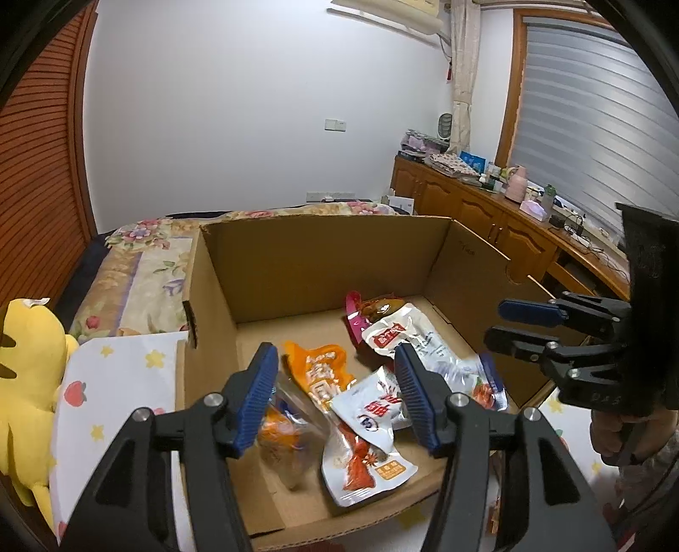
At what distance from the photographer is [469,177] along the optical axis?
1.48 meters

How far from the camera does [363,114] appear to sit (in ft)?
5.70

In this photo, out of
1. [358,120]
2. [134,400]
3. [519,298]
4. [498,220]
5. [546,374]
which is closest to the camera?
[546,374]

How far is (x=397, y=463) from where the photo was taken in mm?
164

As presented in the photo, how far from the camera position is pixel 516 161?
1428 millimetres

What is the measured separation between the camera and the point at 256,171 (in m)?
1.74

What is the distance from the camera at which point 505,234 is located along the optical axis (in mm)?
1229

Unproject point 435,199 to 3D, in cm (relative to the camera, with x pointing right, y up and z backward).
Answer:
(70.2, 58.8, -171.7)

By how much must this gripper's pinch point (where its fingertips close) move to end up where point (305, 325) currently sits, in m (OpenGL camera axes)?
(-0.037, -0.016, -0.166)

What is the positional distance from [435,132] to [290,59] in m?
1.43

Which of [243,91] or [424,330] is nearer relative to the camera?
[424,330]

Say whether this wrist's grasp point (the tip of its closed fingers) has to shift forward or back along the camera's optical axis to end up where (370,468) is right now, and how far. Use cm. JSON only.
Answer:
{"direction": "forward", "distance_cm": 2.7}

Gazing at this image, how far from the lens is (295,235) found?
249 millimetres

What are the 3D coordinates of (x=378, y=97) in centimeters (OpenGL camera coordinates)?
(32.2, 146.0, -167.6)

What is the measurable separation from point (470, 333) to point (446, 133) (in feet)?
7.28

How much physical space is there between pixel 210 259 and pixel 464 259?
0.950ft

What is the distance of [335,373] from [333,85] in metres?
1.99

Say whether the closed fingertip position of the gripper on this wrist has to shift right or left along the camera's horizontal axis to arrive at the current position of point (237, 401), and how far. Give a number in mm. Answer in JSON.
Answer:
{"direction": "left", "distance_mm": 32}

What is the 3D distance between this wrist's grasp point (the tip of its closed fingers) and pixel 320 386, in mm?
105

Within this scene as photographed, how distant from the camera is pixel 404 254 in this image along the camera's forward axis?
0.32m

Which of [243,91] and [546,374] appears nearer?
[546,374]

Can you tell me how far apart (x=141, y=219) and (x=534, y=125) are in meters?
2.97

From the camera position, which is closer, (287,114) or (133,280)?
(133,280)

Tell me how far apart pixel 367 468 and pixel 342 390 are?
8.0 centimetres

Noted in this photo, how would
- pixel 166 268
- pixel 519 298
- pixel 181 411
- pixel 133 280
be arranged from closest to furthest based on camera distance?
pixel 181 411, pixel 519 298, pixel 133 280, pixel 166 268

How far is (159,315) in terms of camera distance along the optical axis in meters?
0.58

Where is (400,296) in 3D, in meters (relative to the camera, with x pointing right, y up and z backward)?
(0.089, -0.020, -0.360)
